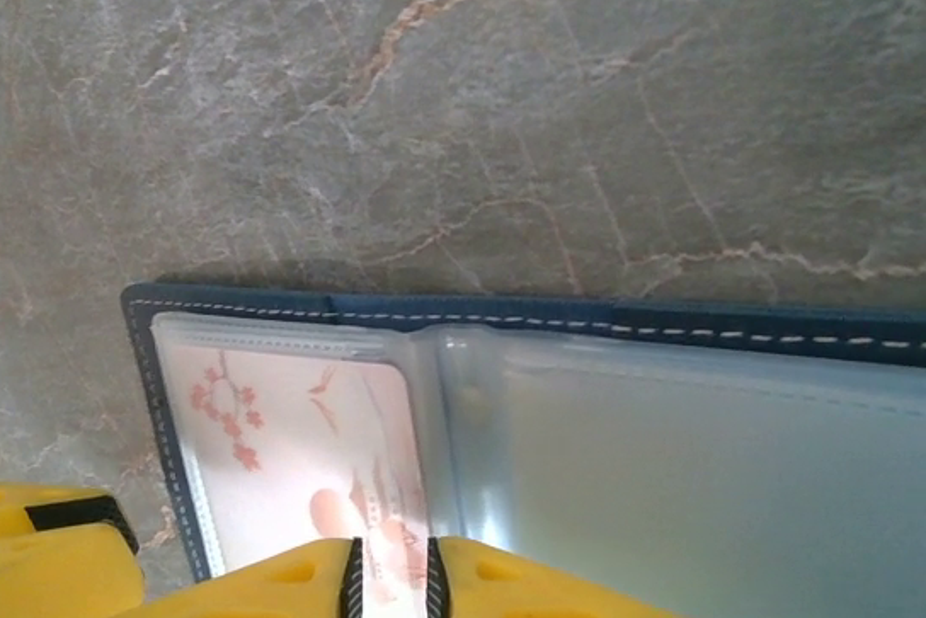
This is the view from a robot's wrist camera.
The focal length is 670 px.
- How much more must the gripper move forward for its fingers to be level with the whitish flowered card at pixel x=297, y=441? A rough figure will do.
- 1 in
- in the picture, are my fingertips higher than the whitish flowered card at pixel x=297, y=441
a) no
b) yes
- a
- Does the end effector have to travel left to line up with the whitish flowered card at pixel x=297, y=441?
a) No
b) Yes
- b
